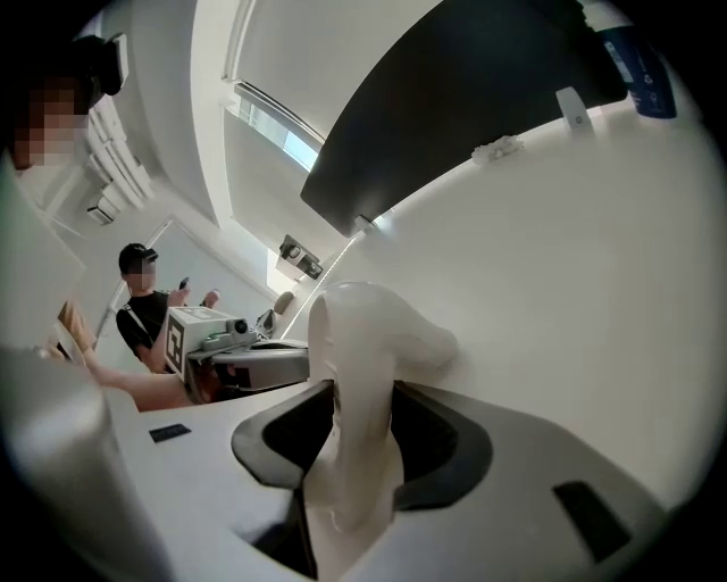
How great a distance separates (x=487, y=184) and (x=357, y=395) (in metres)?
0.311

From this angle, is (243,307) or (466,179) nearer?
(466,179)

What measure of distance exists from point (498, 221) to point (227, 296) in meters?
1.902

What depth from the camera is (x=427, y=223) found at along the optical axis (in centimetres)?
28.0

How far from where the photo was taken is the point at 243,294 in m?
1.462

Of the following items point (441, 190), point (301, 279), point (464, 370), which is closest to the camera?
point (464, 370)

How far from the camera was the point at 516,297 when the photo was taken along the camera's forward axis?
4.09 inches

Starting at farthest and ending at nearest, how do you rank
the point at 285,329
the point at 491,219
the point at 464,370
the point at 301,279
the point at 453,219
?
the point at 301,279 > the point at 285,329 > the point at 453,219 > the point at 491,219 > the point at 464,370

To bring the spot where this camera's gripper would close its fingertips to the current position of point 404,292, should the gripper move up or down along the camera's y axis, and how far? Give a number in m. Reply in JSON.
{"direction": "up", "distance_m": 0.055}

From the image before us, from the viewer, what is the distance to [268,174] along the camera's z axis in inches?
29.89

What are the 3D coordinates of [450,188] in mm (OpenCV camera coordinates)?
(169, -209, 285)

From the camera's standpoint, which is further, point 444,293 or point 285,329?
point 285,329

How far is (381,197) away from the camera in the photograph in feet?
1.356

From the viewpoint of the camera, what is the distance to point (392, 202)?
1.356 ft

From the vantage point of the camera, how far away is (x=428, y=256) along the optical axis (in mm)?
226

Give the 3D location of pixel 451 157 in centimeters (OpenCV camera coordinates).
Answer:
(16.5, -25.9, 25.3)

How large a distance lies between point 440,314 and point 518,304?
71mm

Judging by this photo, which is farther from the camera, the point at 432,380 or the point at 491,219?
the point at 491,219

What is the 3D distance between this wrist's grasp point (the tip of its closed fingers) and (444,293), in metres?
0.121

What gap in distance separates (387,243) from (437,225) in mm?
128

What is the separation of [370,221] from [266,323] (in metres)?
0.684

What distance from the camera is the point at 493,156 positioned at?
20.4cm

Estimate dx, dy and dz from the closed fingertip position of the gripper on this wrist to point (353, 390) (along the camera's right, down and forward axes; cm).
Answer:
(0.1, -0.2, -2.3)

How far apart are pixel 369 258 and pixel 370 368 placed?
0.327 m

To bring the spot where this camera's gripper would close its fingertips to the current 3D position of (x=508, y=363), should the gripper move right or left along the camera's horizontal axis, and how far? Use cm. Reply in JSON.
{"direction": "right", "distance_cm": 9.9}

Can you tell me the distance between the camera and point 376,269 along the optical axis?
1.076 feet

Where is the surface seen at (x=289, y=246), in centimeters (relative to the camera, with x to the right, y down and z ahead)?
(-31.6, -20.2, 67.2)
